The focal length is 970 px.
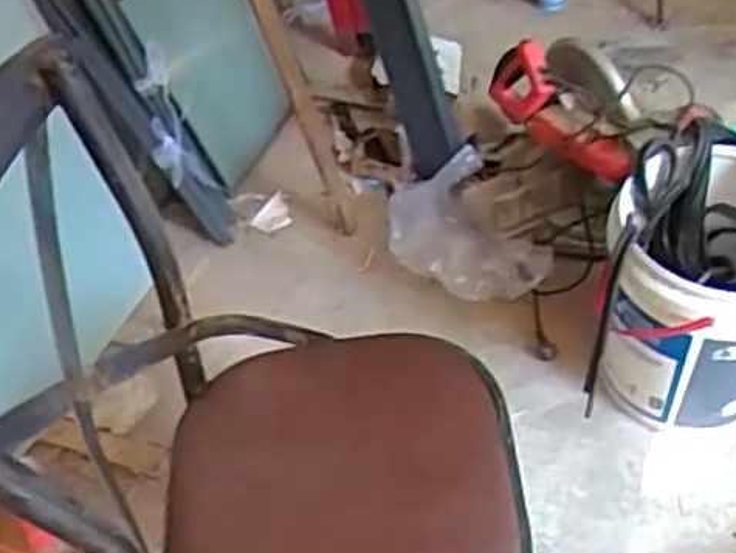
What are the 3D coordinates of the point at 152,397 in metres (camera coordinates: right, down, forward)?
(-0.352, 0.198, 1.593)

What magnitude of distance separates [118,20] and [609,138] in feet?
2.85

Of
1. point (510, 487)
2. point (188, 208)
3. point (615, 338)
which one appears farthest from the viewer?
point (188, 208)

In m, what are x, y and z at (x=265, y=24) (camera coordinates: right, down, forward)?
(-0.181, -0.447, 1.723)

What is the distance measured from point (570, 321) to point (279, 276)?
0.56 metres

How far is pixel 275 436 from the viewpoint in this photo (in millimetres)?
1133

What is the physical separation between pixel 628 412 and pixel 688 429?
0.325 feet

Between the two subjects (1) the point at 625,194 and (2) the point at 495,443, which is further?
(1) the point at 625,194

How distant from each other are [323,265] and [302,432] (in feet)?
2.59

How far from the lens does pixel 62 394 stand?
0.88 m

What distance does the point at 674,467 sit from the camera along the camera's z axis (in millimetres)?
1566

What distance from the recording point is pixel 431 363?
115.5cm

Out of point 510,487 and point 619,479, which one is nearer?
point 510,487

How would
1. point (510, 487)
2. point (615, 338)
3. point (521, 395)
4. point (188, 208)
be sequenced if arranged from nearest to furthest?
point (510, 487) → point (615, 338) → point (521, 395) → point (188, 208)

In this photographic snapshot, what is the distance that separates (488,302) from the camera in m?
1.76

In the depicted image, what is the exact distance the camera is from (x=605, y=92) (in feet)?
5.58

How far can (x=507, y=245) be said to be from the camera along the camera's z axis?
177.6 cm

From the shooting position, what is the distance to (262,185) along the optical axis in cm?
206.2

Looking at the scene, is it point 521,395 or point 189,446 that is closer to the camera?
point 189,446

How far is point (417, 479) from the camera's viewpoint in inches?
42.22

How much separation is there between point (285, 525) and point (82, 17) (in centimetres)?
105.2

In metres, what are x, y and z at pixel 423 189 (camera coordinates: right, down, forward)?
(0.109, -0.169, 1.903)

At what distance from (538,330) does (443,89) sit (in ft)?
2.21
